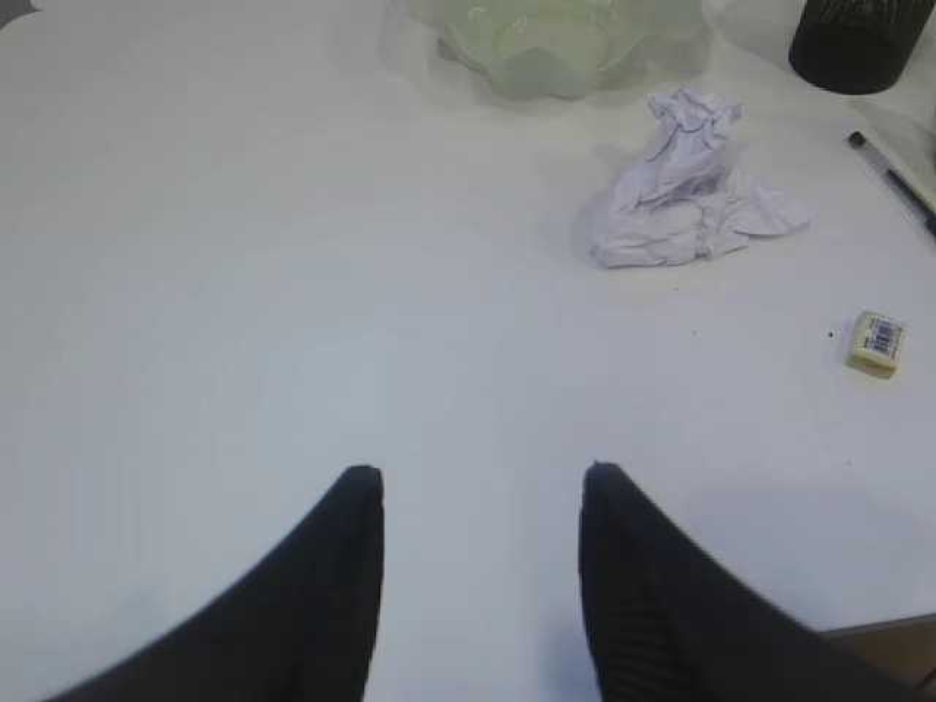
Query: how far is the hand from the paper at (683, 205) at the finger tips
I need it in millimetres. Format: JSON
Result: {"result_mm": 345}
